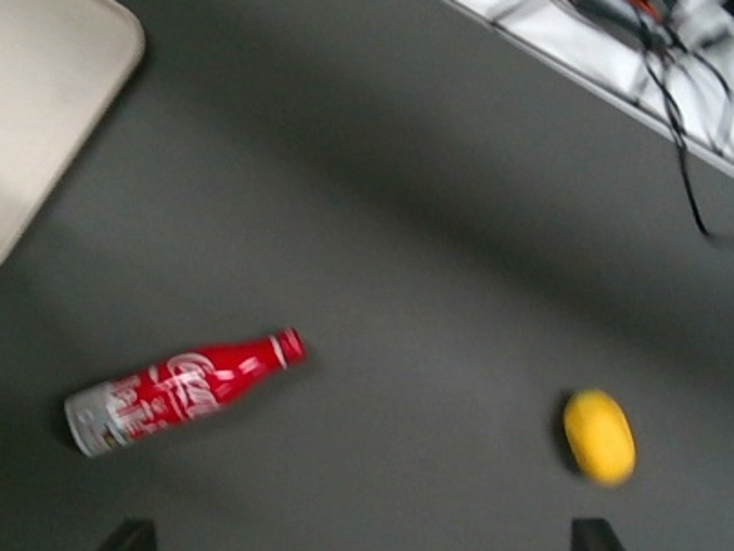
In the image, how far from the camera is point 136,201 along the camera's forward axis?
2.006 ft

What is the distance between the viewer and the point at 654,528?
638 millimetres

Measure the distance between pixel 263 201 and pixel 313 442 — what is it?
0.214 metres

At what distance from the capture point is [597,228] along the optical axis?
2.141 feet

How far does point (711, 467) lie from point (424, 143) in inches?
16.13

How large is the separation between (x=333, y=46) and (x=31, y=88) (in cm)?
25.9

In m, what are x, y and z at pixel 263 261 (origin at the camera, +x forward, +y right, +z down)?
(0.617, -0.089, -0.012)

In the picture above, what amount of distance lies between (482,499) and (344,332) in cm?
19.5

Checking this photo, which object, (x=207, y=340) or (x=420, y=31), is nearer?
(x=207, y=340)

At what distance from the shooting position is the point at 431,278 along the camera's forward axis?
2.074 ft

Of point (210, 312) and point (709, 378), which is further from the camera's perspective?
point (709, 378)

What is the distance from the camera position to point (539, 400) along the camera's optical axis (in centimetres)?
63.4

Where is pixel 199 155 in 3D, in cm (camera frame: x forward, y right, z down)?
(61.9, -14.4, -10.3)

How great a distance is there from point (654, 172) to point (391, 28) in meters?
0.283

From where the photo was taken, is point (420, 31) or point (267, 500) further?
point (420, 31)

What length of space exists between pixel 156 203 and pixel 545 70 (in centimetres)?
37.5

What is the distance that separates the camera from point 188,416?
0.568m

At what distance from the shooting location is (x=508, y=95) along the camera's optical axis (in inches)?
25.68

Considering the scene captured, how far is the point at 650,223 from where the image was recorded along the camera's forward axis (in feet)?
2.161

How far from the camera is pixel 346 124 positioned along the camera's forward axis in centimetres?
63.4

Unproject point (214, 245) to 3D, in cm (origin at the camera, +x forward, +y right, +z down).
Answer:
(61.5, -13.1, -2.6)
